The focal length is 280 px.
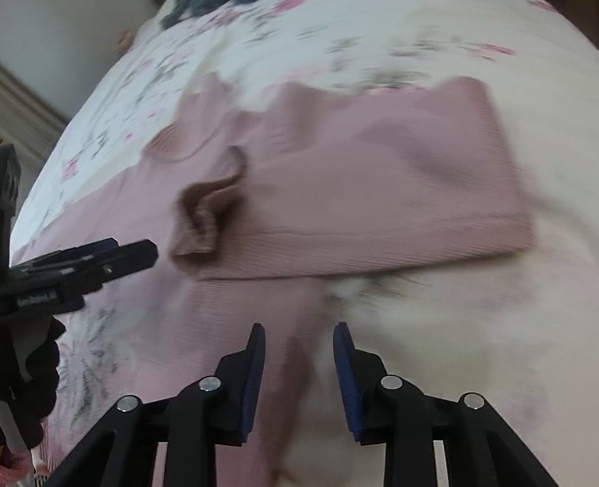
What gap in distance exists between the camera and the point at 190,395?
0.069 meters

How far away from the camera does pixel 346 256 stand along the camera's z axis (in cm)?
17.1

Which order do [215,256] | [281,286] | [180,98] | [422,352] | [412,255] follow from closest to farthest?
[422,352]
[412,255]
[281,286]
[215,256]
[180,98]

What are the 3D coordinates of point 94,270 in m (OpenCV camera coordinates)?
(-0.115, 0.014, 0.125)

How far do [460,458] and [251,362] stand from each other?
0.077 m

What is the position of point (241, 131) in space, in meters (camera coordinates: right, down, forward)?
(-0.066, -0.130, 0.301)

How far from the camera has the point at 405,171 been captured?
0.177 meters

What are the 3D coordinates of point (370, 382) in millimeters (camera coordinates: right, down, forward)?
(24, 45, 81)

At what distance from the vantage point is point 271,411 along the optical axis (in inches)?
5.88

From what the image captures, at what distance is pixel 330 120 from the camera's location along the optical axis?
0.245m

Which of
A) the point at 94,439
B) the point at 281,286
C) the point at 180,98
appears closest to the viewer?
the point at 94,439

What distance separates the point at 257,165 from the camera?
0.235 metres

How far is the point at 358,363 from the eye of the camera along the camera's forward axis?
91 mm

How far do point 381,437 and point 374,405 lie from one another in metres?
0.010

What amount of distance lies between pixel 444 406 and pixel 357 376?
3.2cm

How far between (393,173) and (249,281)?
0.127 meters

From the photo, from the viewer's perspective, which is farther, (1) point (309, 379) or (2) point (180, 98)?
(2) point (180, 98)

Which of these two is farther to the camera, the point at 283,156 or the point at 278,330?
the point at 283,156

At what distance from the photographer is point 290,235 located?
189 mm

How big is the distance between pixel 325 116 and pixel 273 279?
164 mm

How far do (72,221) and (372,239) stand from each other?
56.1 centimetres

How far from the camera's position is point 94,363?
23.0cm

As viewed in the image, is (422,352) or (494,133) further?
(494,133)
